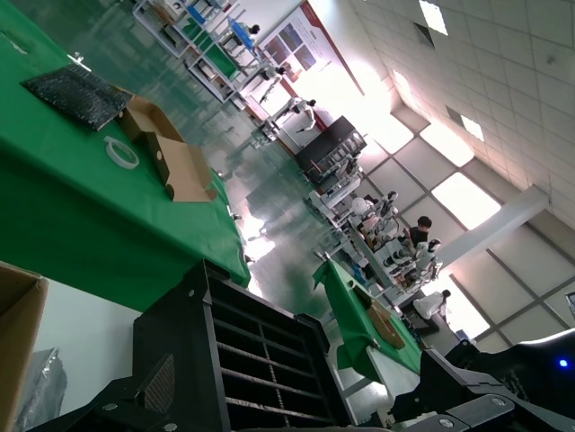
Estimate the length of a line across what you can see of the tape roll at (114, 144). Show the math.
Actual size ≈ 10.3 cm
Edges: (105, 138), (134, 167)
Size in the image = √((134 - 105)² + (167 - 138)²) = 41 px
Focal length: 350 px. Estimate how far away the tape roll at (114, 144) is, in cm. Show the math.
Distance from the camera = focal length · actual size / size in the image = 350 · 10.3 / 41 = 87.9 cm
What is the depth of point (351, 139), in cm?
819.8
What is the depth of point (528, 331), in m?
6.541
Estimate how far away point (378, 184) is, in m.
8.897
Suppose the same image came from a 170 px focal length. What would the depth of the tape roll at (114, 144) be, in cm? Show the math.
Distance from the camera = focal length · actual size / size in the image = 170 · 10.3 / 41 = 42.7 cm
